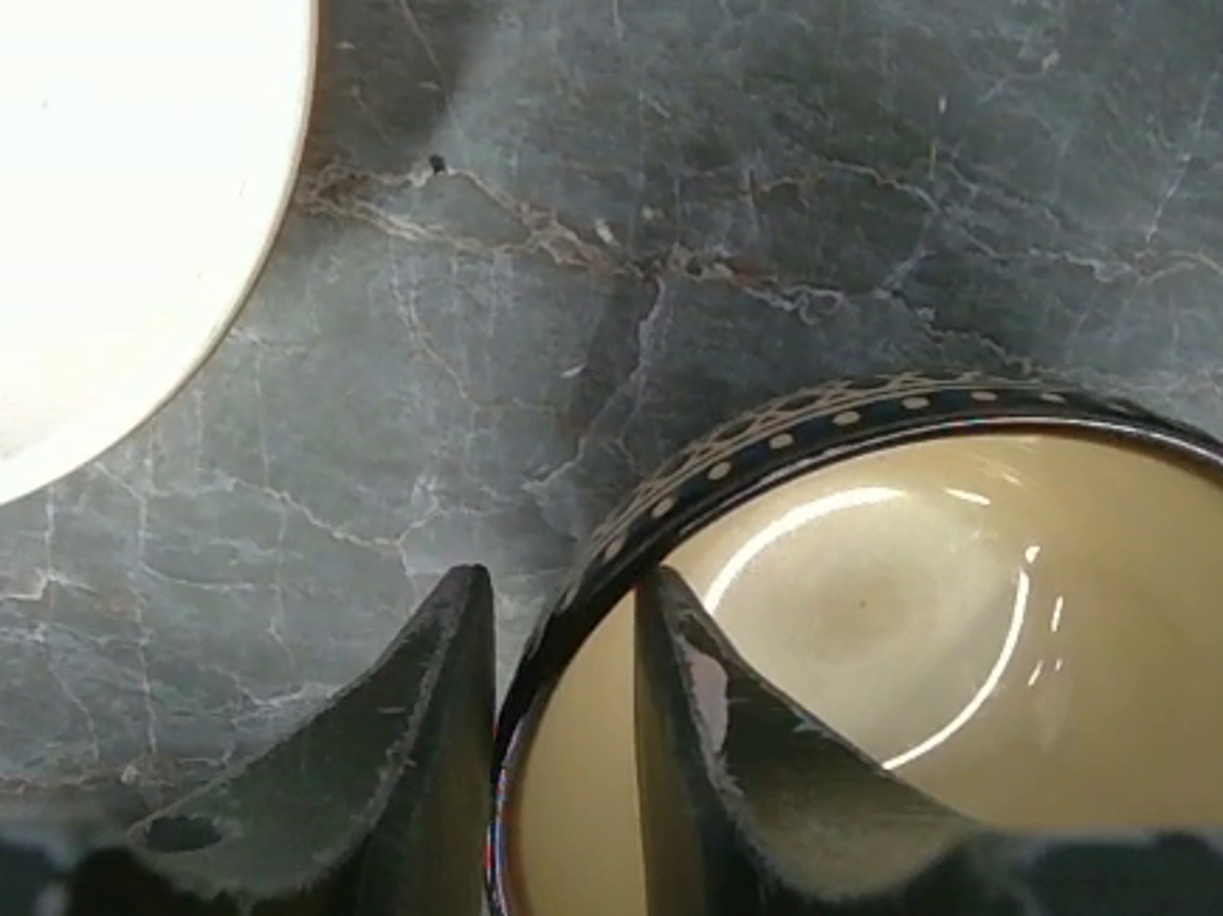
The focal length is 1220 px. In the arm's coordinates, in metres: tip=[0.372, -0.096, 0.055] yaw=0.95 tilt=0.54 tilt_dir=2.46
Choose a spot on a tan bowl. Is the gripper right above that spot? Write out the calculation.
Tan bowl: at (1010, 573)
Where the gripper would land: (561, 595)
Gap right in the picture ≈ 0.065 m
Gap up in the picture ≈ -0.008 m
Picture right, in the arm's axes = (cos(yaw), sin(yaw)) = (cos(0.95), sin(0.95)) = (0.582, 0.813)
Picture up, in the arm's axes = (-sin(yaw), cos(yaw)) = (-0.813, 0.582)
Move = gap right × picture right + gap up × picture up = 0.065 × (0.582, 0.813) + (-0.008) × (-0.813, 0.582) = (0.044, 0.048) m
Goal = tip + move = (0.372, -0.096) + (0.044, 0.048) = (0.416, -0.048) m
Length of the move = √(0.044² + 0.048²) = 0.065 m
Lined up (within 0.02 m)? 0.065 ≥ 0.02, so no
